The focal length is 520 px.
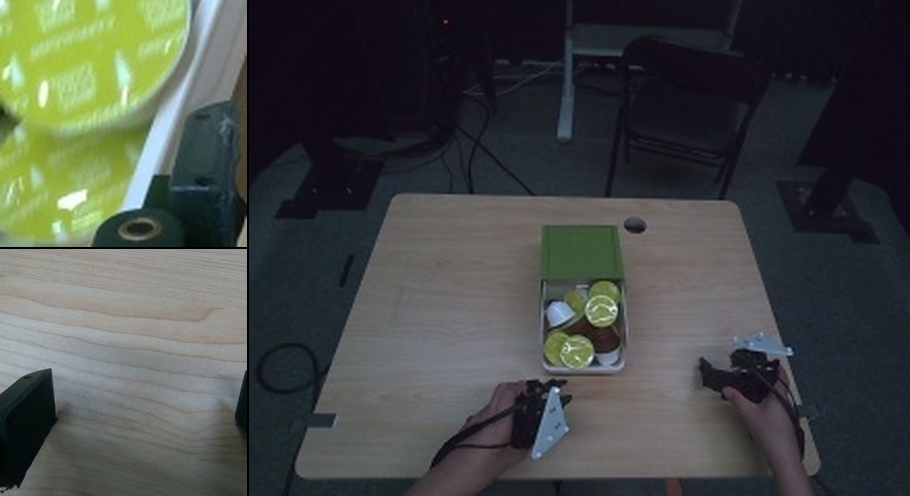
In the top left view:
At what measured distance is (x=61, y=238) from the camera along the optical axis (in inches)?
5.51

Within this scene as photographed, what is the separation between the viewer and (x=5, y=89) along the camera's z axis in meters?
0.141

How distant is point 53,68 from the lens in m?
0.137

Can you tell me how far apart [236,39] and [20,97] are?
0.191ft

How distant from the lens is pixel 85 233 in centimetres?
13.8

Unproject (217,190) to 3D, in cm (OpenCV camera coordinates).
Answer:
(1.4, 1.0, 7.5)

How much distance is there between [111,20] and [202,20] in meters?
0.023

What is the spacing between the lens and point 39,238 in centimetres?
14.3

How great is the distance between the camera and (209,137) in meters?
0.090

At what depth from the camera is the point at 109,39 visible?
0.133m

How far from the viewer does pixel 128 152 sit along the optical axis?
0.141m

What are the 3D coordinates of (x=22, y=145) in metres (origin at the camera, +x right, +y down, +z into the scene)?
(-0.027, 0.006, 0.158)

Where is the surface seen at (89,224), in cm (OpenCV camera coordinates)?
(-0.8, 2.6, 13.8)

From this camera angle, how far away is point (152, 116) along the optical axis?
0.439ft
